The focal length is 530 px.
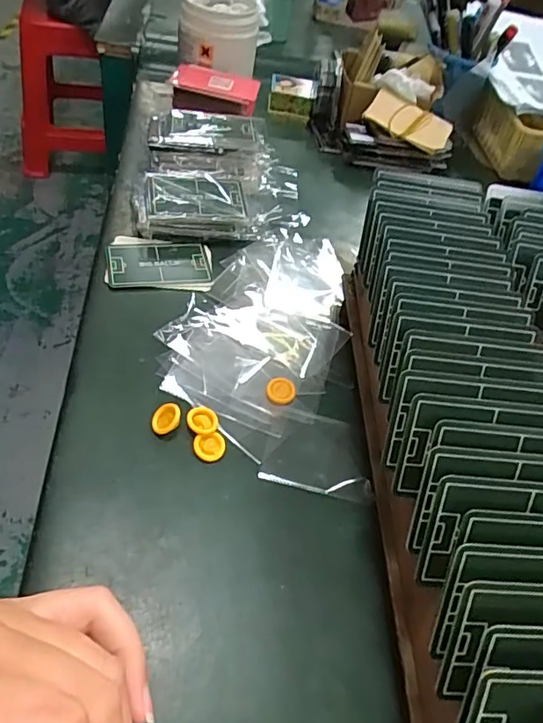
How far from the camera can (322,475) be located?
0.338m

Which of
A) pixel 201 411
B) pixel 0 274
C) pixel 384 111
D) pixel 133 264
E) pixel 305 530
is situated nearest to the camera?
pixel 305 530

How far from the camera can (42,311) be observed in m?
1.409

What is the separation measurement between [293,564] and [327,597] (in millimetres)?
25

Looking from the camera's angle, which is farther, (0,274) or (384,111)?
(0,274)

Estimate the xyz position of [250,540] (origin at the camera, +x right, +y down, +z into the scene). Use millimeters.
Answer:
(-12, 102, 303)

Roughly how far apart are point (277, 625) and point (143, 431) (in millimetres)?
137

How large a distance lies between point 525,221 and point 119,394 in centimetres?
30.9

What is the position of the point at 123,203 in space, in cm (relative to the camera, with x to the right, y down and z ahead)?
(-13.9, -14.8, 48.8)

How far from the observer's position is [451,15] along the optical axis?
0.614 m

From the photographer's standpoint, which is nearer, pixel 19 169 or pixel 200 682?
pixel 200 682

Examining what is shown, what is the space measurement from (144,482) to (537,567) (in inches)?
8.43

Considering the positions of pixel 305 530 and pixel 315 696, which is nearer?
pixel 315 696

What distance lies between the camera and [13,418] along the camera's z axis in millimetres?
1183

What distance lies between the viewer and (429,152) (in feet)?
1.944

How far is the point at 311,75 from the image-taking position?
725mm

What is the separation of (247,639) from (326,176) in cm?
49.0

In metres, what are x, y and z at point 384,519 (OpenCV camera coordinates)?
(0.065, 0.092, 0.312)

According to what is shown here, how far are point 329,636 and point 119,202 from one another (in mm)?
407

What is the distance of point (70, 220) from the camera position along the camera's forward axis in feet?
5.621

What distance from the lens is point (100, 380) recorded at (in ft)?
1.168

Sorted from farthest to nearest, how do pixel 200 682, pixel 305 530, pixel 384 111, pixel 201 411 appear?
pixel 384 111
pixel 201 411
pixel 305 530
pixel 200 682

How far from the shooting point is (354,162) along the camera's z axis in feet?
2.009
